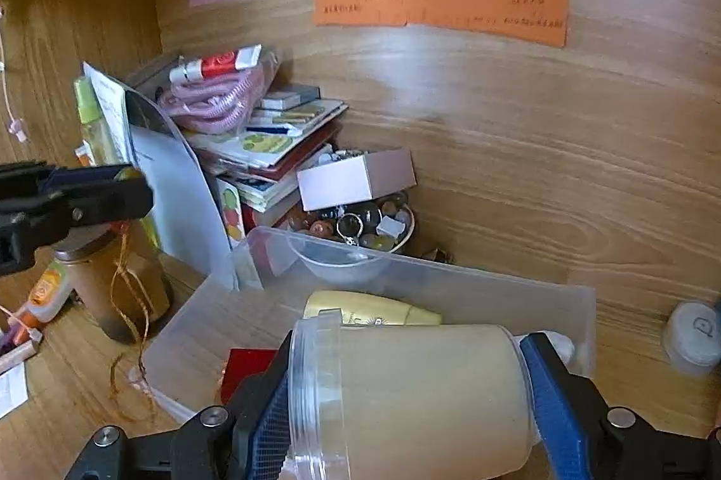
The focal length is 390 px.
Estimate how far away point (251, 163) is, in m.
0.264
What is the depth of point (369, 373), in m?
0.095
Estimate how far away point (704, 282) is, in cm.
27.3
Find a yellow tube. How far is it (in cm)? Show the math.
Position in the image: (370, 311)
Opposite edges: (305, 304), (442, 317)
Size in pixels = √((442 - 305)² + (317 - 304)²) = 138 px
True size ≈ 10.3 cm
Depth = focal length · true size / size in pixels = 390 · 10.3 / 138 = 29.1 cm
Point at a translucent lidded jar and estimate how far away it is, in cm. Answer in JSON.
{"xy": [415, 411], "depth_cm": 9.2}
